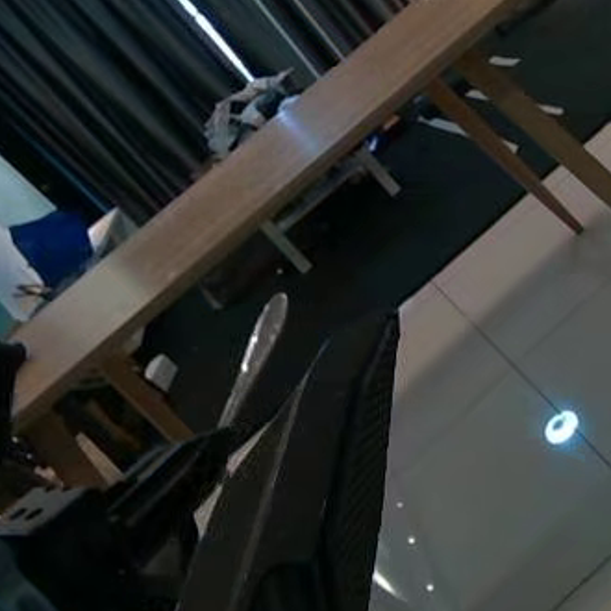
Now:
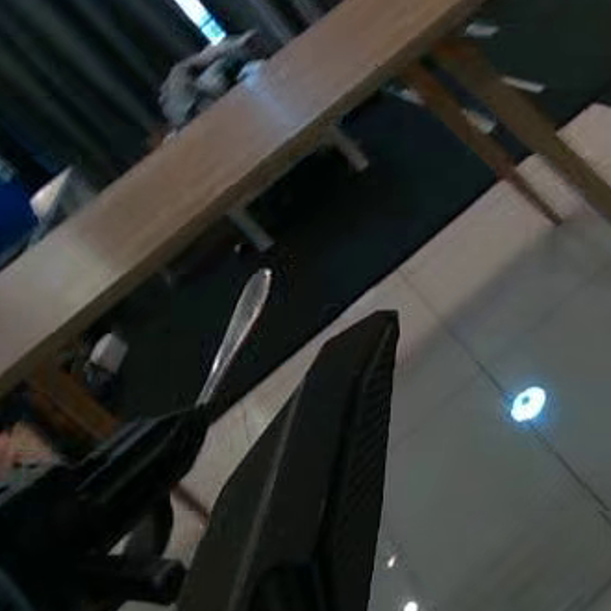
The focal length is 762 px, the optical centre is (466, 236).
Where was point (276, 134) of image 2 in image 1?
[324, 142]
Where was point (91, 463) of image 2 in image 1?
moved
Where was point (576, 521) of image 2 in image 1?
[600, 490]
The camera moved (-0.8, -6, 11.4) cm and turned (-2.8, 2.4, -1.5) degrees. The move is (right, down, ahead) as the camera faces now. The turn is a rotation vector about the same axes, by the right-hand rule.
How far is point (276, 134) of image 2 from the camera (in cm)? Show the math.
Same point in image 1: (324, 142)
Lens distortion: small
Corrected for the turn = (324, 142) rotated by (2.8, -2.4, 1.5) degrees = (293, 99)
Disparity in y = 99 - 134 = -35 px
Pixels from centre = 99 - 236 = -137 px
Depth = (focal length * move down - pixels from centre * move ahead) / disparity = (762 * (-6) - (-137) * 11.4) / (-35) = (-4572 - (-1561.8)) / (-35) = -3010.2 / (-35) = 86.0 cm
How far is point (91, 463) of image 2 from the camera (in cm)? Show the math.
Same point in image 1: it moved, so can't triangulate
Depth ~ 28.4 cm
